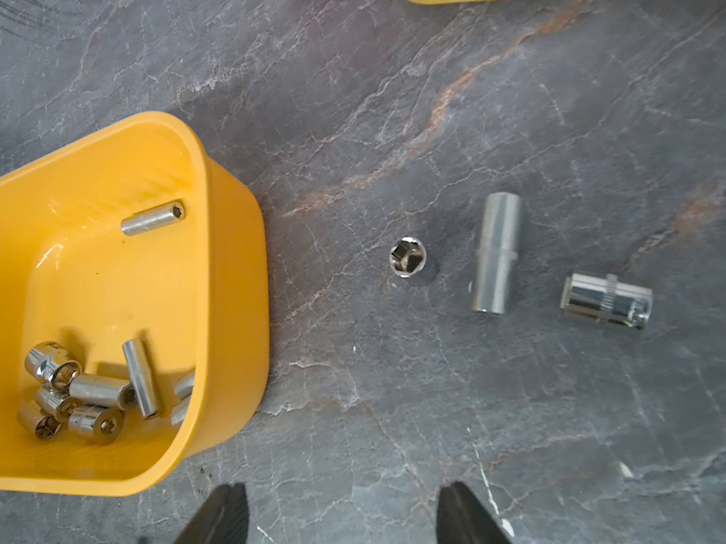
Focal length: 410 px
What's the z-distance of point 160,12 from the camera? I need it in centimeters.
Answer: 30.9
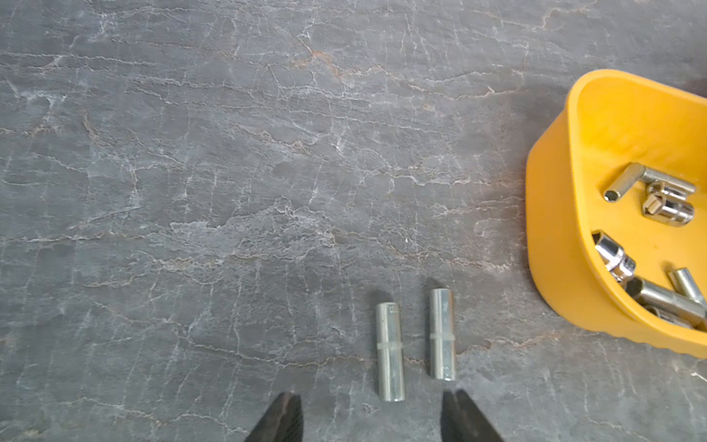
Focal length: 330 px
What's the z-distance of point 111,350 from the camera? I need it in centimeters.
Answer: 17.4
